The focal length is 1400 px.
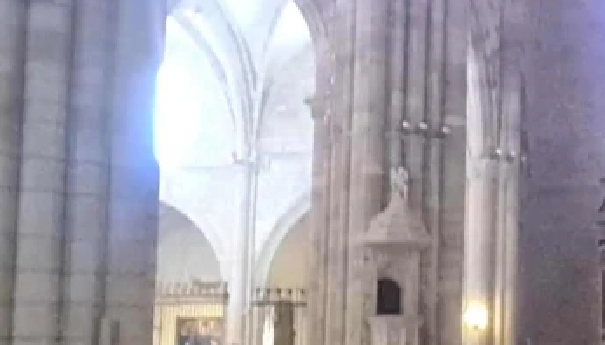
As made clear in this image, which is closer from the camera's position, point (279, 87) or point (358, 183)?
point (358, 183)

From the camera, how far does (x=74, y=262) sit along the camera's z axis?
38.8 ft

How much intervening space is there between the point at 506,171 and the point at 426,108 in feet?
26.2

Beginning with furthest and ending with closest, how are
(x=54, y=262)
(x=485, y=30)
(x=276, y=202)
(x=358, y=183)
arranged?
1. (x=276, y=202)
2. (x=485, y=30)
3. (x=358, y=183)
4. (x=54, y=262)

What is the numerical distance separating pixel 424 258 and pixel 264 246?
13.5 metres

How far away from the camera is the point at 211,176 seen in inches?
1539

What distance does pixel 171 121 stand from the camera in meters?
39.9

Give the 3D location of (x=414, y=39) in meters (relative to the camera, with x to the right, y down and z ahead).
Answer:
(2.04, -2.44, 25.76)

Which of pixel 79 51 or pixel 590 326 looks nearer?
pixel 79 51

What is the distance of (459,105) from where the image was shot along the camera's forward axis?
26.2 m

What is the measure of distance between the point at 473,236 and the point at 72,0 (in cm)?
2182

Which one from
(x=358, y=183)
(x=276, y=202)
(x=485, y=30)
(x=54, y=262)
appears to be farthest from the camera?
(x=276, y=202)

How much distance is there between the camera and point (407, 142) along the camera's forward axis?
25.4 meters

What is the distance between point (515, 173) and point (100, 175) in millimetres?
22298

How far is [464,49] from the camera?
86.8ft

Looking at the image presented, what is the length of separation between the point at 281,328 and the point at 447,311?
1212cm

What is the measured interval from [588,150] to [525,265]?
3.18 m

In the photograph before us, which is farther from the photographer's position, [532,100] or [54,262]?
[532,100]

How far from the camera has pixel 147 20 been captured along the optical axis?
12.7m

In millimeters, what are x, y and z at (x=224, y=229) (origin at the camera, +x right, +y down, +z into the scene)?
(-2156, 1556, 38392)

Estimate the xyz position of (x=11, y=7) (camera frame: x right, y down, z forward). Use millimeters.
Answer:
(-2457, -1391, 11763)

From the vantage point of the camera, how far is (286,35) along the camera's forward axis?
126 ft

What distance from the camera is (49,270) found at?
1165 cm
